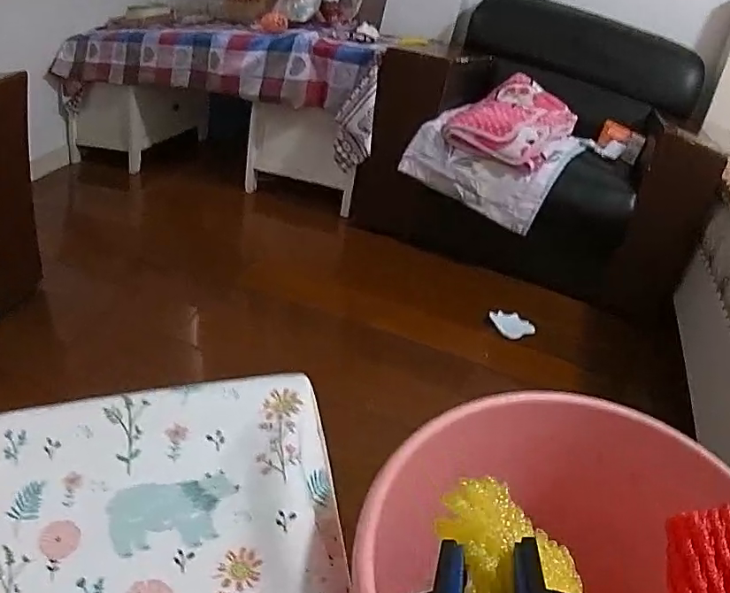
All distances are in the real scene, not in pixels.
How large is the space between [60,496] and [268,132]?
61.33 inches

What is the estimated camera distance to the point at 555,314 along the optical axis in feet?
4.379

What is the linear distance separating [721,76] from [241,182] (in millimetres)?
1644

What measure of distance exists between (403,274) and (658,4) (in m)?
1.347

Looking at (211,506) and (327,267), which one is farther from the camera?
(327,267)

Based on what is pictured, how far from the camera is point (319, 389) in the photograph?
1031mm

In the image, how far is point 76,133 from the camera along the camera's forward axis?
191.1cm

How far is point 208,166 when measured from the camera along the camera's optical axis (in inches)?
77.01

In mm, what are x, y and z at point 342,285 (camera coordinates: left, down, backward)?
(55, -28, -1348)

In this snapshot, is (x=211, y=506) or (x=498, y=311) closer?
(x=211, y=506)

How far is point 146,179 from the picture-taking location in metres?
1.840

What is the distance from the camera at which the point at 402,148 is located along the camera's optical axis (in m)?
1.432

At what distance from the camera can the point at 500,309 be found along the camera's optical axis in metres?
1.323

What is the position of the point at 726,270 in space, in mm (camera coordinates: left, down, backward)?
(-749, -91, -980)

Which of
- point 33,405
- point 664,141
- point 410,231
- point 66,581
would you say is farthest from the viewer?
point 410,231

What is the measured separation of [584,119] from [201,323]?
4.004 ft

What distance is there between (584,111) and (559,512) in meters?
1.530

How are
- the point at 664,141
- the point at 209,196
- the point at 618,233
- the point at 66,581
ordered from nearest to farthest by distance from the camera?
1. the point at 66,581
2. the point at 664,141
3. the point at 618,233
4. the point at 209,196

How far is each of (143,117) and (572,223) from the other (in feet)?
4.976

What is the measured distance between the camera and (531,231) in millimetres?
1367

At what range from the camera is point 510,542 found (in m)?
0.110

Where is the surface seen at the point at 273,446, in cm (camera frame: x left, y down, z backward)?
(4.6, 7.1, -26.0)

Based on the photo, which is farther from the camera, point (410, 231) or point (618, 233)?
point (410, 231)
